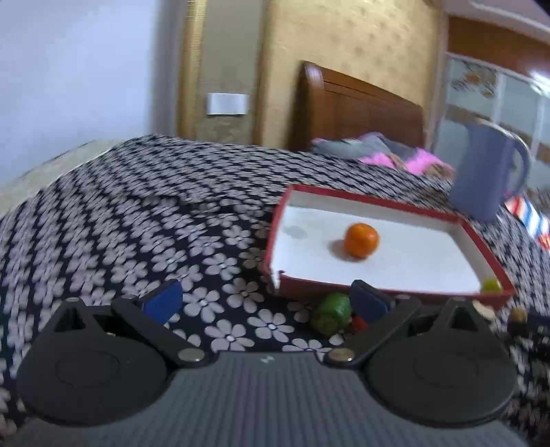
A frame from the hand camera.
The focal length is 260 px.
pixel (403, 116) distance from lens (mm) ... 1835
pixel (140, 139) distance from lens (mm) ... 636
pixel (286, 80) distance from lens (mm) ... 1141
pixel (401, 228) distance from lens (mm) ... 361
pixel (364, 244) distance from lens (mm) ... 281
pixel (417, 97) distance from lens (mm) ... 2091
